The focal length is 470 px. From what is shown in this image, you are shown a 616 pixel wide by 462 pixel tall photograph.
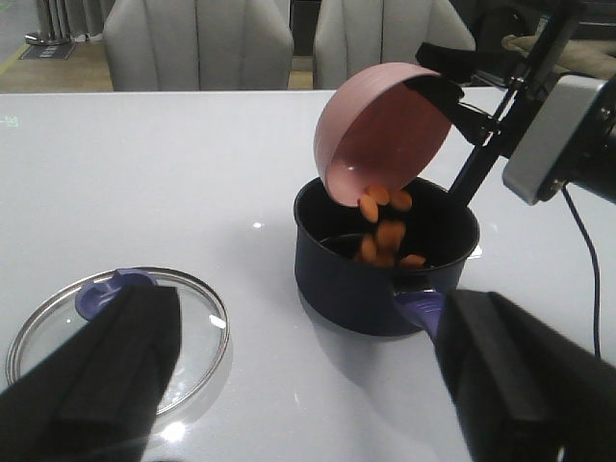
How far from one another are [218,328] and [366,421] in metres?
0.15

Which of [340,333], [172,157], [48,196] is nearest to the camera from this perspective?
[340,333]

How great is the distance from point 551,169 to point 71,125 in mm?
691

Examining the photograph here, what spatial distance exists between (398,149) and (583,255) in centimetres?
26.0

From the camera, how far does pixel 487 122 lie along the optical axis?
348 millimetres

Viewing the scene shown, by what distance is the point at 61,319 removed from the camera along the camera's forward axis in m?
0.42

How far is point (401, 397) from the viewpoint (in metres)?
0.38

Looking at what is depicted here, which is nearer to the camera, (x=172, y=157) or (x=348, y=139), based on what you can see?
(x=348, y=139)

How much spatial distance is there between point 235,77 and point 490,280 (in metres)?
0.98

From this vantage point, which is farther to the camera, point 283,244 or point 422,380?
point 283,244

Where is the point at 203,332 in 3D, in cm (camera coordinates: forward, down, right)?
(41.8, 10.8, -9.3)

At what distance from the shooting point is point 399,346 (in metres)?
0.42

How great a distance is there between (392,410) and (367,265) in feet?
0.37

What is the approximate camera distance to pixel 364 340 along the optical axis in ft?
1.38

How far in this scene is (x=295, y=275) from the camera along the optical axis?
48.0 centimetres

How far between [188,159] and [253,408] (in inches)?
16.07

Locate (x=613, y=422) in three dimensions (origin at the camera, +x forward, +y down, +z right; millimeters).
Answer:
(64, 29, 41)

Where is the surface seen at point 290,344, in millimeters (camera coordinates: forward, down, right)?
(414, 118, -16)

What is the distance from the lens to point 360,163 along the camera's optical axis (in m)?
0.46

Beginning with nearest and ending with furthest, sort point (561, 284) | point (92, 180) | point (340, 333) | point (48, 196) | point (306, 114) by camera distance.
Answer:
point (340, 333)
point (561, 284)
point (48, 196)
point (92, 180)
point (306, 114)

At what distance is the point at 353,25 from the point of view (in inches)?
50.23

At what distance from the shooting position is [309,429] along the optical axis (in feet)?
1.15

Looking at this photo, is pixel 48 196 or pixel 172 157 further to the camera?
pixel 172 157
